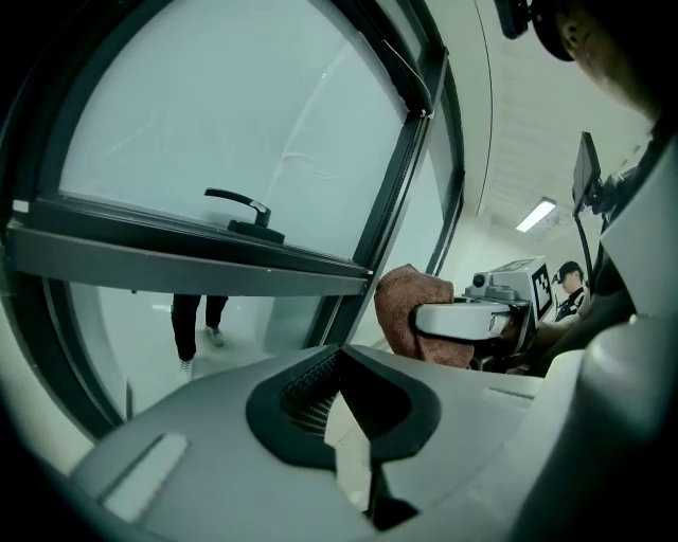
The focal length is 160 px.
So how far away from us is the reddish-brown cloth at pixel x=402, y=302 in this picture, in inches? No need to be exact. Around 6 inches.
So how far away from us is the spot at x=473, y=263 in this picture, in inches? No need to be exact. Around 108 inches.
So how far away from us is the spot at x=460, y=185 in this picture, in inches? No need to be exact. Around 73 inches.
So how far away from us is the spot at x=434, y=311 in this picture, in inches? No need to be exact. Around 5 inches.
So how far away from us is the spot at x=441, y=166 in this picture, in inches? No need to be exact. Around 46 inches.
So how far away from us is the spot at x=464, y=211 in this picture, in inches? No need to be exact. Around 107 inches.
